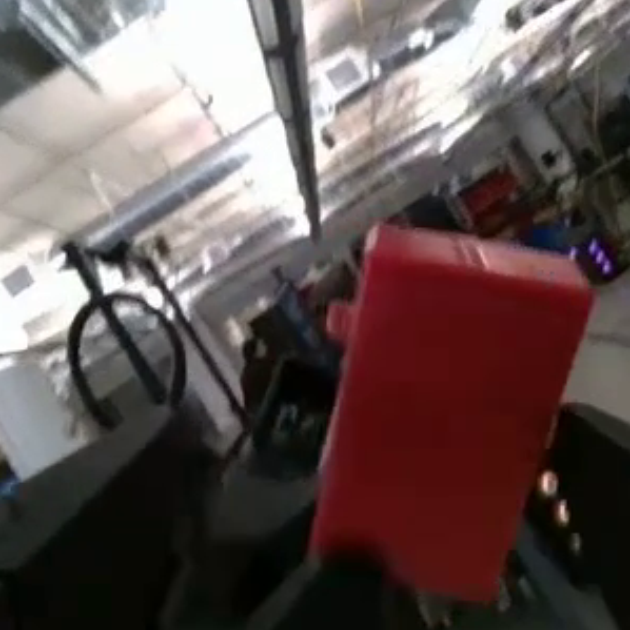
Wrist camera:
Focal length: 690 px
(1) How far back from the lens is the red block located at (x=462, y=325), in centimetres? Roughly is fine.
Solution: about 10 centimetres
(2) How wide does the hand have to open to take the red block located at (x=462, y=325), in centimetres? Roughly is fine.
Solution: about 3 centimetres
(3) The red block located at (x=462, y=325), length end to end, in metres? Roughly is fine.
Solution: about 0.06 metres
